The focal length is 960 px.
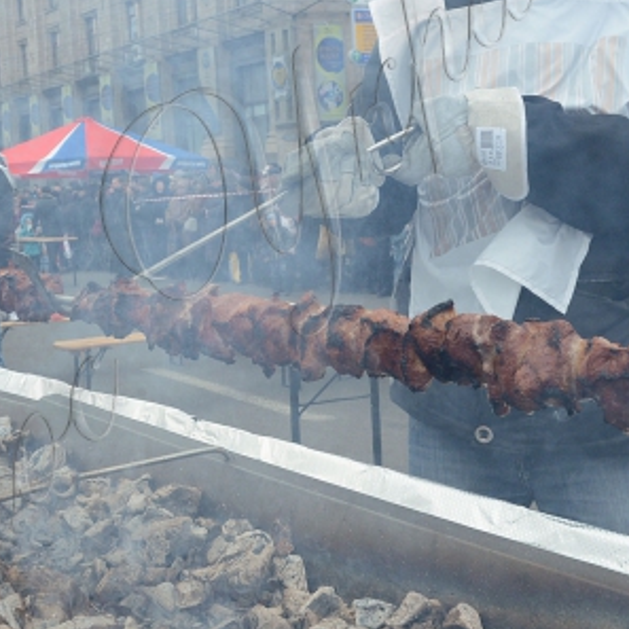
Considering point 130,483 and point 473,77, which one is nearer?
point 473,77

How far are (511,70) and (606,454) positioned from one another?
26.6 inches

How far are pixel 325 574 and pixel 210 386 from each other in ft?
15.9

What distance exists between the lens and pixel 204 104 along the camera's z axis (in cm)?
241

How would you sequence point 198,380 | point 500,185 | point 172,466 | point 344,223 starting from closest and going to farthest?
point 500,185
point 344,223
point 172,466
point 198,380

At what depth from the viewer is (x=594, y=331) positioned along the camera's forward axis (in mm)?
1702

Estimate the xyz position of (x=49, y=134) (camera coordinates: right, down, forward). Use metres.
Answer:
(-0.99, -0.68, 3.49)

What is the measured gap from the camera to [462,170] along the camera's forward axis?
1.58 meters

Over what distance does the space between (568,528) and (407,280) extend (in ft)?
1.76

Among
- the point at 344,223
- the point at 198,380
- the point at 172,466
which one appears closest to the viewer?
the point at 344,223

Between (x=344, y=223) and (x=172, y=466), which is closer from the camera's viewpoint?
(x=344, y=223)

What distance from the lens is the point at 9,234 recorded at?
343 centimetres

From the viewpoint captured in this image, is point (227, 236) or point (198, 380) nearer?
point (227, 236)

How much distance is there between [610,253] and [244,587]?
909mm

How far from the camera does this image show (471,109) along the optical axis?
1496mm

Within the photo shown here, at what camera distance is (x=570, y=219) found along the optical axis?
1.60m

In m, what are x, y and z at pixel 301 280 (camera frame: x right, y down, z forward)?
(-0.03, -0.07, 2.03)

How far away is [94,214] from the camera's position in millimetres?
3771

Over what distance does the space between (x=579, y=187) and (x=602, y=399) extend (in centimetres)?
34

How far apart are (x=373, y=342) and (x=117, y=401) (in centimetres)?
125

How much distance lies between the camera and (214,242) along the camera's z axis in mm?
1894

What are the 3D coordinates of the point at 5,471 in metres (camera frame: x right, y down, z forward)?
(-0.81, 0.41, 2.46)

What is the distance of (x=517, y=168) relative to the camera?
58.8 inches
